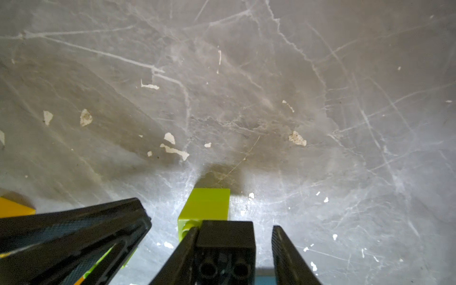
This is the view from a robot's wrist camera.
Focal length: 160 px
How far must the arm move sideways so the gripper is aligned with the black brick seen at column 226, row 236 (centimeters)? Just about 0.4 cm to the left.
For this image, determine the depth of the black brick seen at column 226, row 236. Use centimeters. It's about 7.8 cm away.
